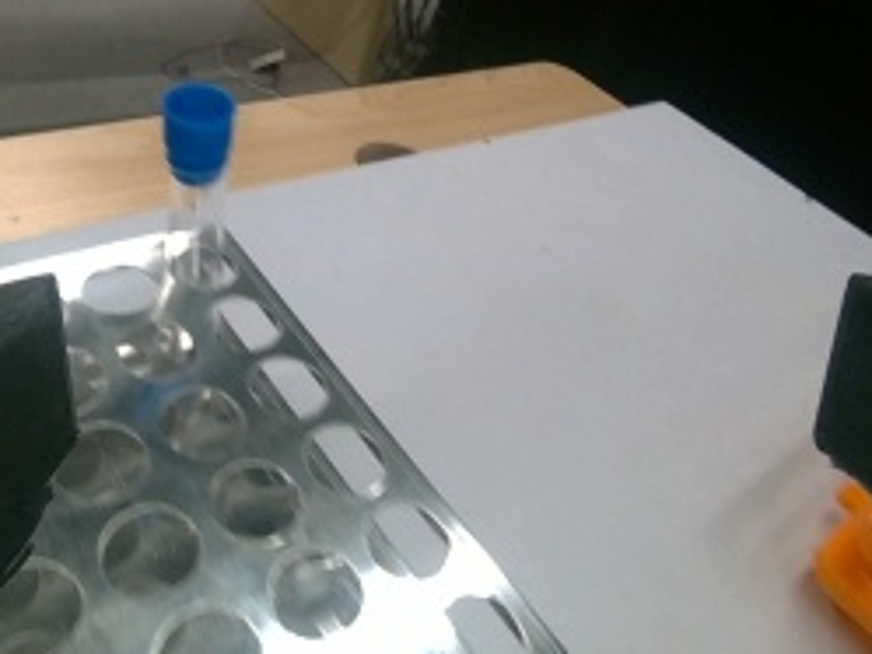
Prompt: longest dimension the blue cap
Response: 23 millimeters

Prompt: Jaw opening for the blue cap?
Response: 14 millimeters

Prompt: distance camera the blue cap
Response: 174 millimeters

